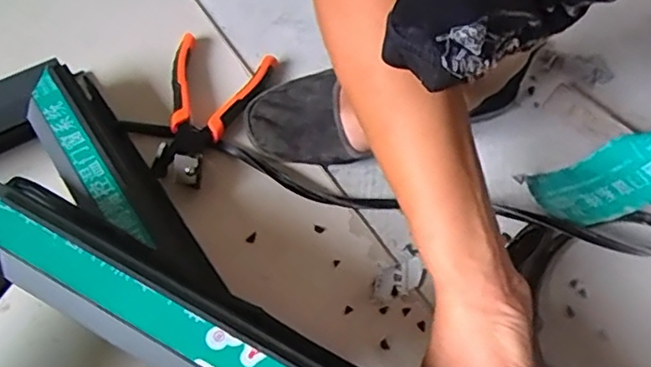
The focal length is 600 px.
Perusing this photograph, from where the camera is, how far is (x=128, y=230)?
39.9 cm

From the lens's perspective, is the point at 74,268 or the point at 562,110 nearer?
the point at 74,268

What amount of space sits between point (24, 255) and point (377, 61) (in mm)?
222

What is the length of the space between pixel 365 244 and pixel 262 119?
13.5 centimetres

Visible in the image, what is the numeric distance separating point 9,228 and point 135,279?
0.078 m

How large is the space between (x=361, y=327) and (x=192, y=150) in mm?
193

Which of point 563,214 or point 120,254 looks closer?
point 120,254

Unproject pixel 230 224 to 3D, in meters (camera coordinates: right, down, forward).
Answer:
(-0.078, 0.033, 0.482)

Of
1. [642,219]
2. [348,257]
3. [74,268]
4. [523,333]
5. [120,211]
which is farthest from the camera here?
[642,219]

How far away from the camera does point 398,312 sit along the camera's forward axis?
47.1 centimetres

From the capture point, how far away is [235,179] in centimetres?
50.5

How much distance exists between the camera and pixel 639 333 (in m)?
0.500

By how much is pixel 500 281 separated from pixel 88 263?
0.760 feet

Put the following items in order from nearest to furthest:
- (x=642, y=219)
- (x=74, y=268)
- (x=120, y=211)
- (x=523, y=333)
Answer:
(x=74, y=268) → (x=523, y=333) → (x=120, y=211) → (x=642, y=219)

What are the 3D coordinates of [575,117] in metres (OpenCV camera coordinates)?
(0.230, -0.062, 0.580)

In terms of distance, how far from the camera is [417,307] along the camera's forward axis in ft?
1.564

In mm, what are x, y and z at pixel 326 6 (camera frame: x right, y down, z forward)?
(0, -102, 341)

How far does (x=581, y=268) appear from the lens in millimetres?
517

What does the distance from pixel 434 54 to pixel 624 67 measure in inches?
16.68

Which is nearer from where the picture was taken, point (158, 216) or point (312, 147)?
point (158, 216)

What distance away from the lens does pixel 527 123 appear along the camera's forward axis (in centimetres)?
57.9

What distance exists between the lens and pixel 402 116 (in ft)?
1.128

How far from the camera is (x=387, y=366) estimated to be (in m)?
0.449
